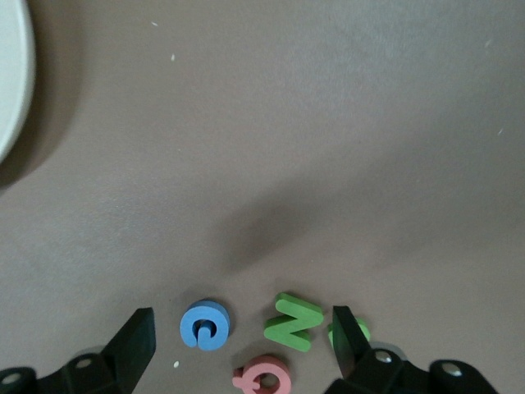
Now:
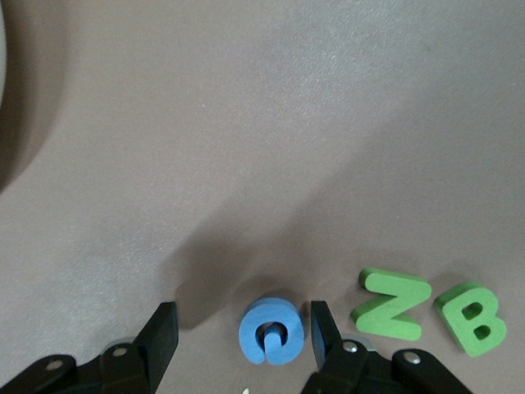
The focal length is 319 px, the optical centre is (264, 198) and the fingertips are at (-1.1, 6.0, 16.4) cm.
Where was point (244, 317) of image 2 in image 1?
[186, 312]
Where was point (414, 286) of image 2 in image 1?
[311, 314]
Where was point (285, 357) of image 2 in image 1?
[211, 346]
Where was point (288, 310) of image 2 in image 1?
[219, 313]
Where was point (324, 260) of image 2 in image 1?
[251, 281]
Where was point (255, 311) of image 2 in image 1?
[195, 309]
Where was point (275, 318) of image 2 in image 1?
[208, 317]
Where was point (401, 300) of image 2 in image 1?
[299, 322]
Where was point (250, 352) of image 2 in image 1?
[187, 338]
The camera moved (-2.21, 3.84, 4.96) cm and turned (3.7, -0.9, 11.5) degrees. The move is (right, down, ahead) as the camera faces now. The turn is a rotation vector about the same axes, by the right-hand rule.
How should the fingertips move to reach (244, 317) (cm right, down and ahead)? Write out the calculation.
In image 1: (186, 312)
Lens distortion: small
Corrected for the turn = (186, 312) rotated by (-3.7, 0.9, -11.5) degrees = (216, 349)
Disparity in y = 349 − 317 = 32 px
Pixels from centre = 349 − 198 = 151 px
Depth = (focal length × move down − pixels from centre × move ahead) / disparity = (319 × 3.84 − 151 × 4.96) / 32 = (1224.96 − 748.96) / 32 = 476 / 32 = 14.9 cm
Right of the camera = (x − centre x) × depth / focal length = (244 − 264) × 14.9 / 319 = -0.9 cm
Down from the camera = (y − centre y) × depth / focal length = (317 − 198) × 14.9 / 319 = 5.6 cm
Offset = (right, down, depth) − fingertips = (-0.9, 5.6, 14.9) − (-1.1, 6.0, 16.4) = (0.2, -0.4, -1.5) cm
Between the fingers? yes
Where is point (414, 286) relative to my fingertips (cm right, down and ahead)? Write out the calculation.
In image 1: (311, 314)
Lens distortion: small
Corrected for the turn = (311, 314) rotated by (-3.7, 0.9, -11.5) degrees = (342, 325)
Disparity in x = 342 − 414 = -72 px
Pixels from centre = 342 − 264 = 78 px
Depth = (focal length × move right − pixels from centre × move ahead) / disparity = (319 × (-2.21) − 78 × 4.96) / (-72) = (-704.99 − 386.88) / (-72) = -1091.87 / (-72) = 15.2 cm
Right of the camera = (x − centre x) × depth / focal length = (414 − 264) × 15.2 / 319 = 7.1 cm
Down from the camera = (y − centre y) × depth / focal length = (286 − 198) × 15.2 / 319 = 4.2 cm
Offset = (right, down, depth) − fingertips = (7.1, 4.2, 15.2) − (-1.1, 6.0, 16.4) = (8.2, -1.8, -1.2) cm
Between the fingers? no
